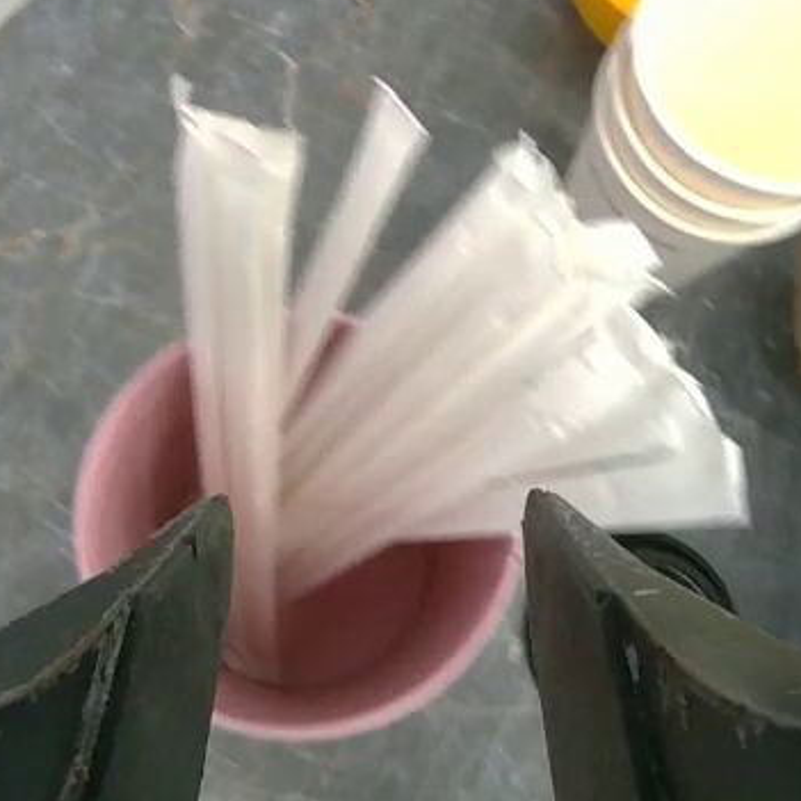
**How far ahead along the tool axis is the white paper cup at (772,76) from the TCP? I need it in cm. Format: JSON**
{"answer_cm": 17.6}

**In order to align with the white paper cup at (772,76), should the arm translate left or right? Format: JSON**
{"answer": "right"}

